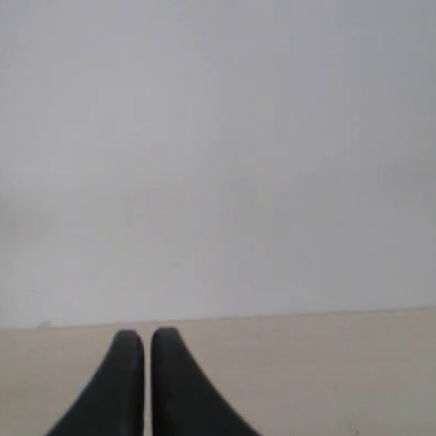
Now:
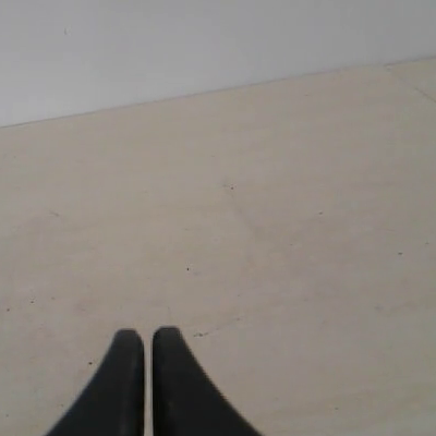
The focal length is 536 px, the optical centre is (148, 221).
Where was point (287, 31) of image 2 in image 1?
[410, 266]
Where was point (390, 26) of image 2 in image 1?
out of view
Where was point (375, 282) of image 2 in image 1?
out of view
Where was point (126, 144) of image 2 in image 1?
[242, 361]
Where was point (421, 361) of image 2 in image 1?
out of view
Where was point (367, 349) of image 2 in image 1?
out of view
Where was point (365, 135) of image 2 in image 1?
out of view
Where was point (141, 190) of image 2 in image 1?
[255, 416]
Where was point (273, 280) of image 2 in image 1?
out of view
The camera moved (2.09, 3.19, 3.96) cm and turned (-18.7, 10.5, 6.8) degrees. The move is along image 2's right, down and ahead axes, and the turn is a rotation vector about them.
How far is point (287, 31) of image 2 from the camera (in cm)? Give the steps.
Same point in image 1: (410, 266)
Lens distortion: small
Without the rotation = (410, 266) rotated by (18.7, -10.5, -6.8) degrees = (296, 66)
Disparity in y = 66 - 31 = 35 px
Pixels from centre = 66 - 221 = -155 px
Depth = (focal length * move down - pixels from centre * move ahead) / disparity = (536 * 3.19 - (-155) * 3.96) / 35 = (1709.84 - (-613.8)) / 35 = 2323.64 / 35 = 66.4 cm
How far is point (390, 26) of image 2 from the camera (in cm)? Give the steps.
Same point in image 1: out of view, so can't triangulate
Depth by eye: about 69.6 cm
